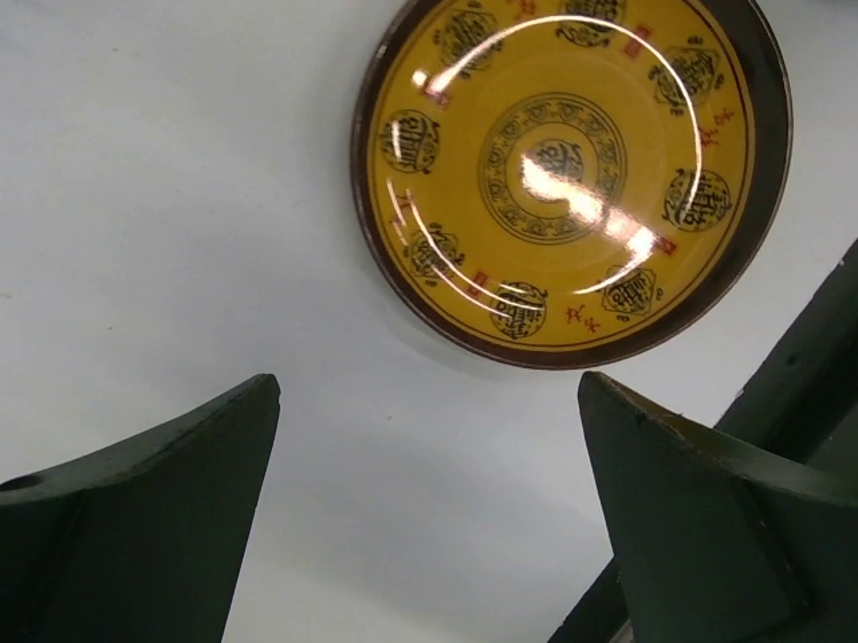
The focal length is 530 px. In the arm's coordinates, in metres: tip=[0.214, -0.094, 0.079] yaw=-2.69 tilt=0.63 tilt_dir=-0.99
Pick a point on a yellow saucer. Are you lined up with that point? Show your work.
Yellow saucer: pixel (570, 164)
Spot straight below the gripper: (439, 338)
Offset right in the picture ≈ 0.047 m
Offset up in the picture ≈ 0.065 m
Picture right, in the arm's axes = (cos(yaw), sin(yaw)) = (cos(-2.69), sin(-2.69)) = (-0.900, -0.436)
Picture up, in the arm's axes = (-sin(yaw), cos(yaw)) = (0.436, -0.900)
Move = offset right * picture right + offset up * picture up = 0.047 * (-0.900, -0.436) + 0.065 * (0.436, -0.900) = (-0.014, -0.079) m
Goal = tip + move = (0.214, -0.094) + (-0.014, -0.079) = (0.200, -0.173) m
Distance to move = sqrt((-0.014)^2 + (-0.079)^2) = 0.080 m
Lined up (within 0.02 m)? 0.080 >= 0.02, so no
